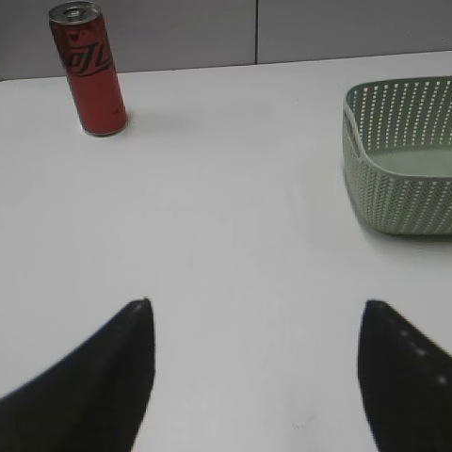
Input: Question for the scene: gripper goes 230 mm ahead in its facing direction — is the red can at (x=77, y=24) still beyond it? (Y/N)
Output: Y
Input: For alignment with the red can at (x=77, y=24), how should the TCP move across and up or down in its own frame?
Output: left by 17.5 cm / up by 8.6 cm
